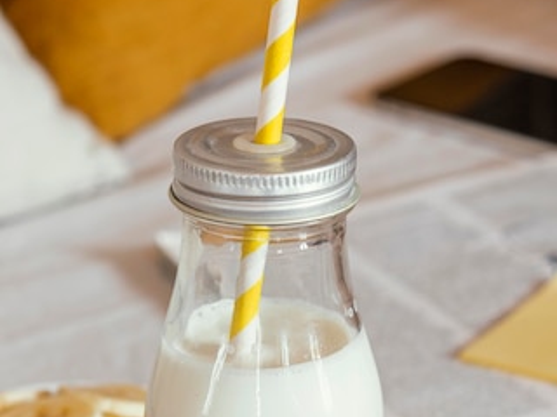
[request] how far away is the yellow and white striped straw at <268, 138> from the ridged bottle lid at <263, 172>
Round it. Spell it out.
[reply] Two centimetres.
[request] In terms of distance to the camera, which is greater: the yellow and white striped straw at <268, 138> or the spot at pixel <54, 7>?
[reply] The spot at pixel <54, 7>.
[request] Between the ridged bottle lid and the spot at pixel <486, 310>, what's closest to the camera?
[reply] The ridged bottle lid.
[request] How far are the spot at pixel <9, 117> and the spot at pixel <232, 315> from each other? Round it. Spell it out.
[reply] Forty centimetres.
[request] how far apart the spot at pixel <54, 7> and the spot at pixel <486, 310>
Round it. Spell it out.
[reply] Twenty-six centimetres.
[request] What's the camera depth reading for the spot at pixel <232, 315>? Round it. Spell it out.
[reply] Fifty-eight centimetres.
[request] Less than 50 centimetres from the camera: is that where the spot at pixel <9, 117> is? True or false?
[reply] False.
